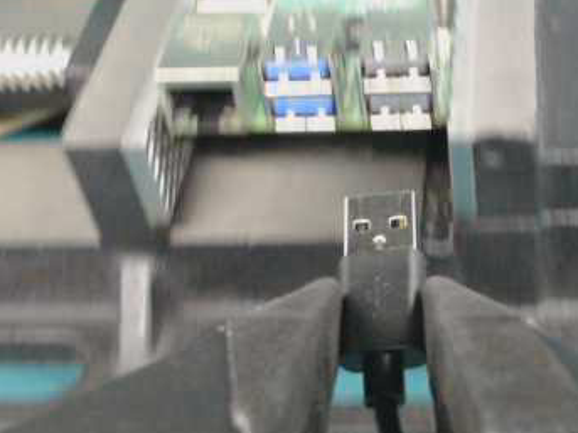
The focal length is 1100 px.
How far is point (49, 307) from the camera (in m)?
0.236
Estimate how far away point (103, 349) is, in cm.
22.7
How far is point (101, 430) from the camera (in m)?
0.087
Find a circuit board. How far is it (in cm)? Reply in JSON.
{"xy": [315, 29], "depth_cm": 20.2}
